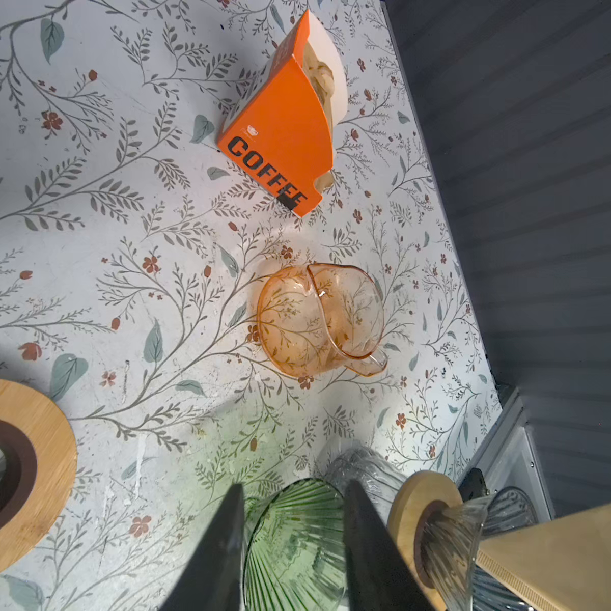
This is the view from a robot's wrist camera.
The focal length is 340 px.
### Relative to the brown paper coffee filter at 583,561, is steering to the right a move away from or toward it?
Toward.

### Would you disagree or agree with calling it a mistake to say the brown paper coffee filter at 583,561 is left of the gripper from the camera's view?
Agree.

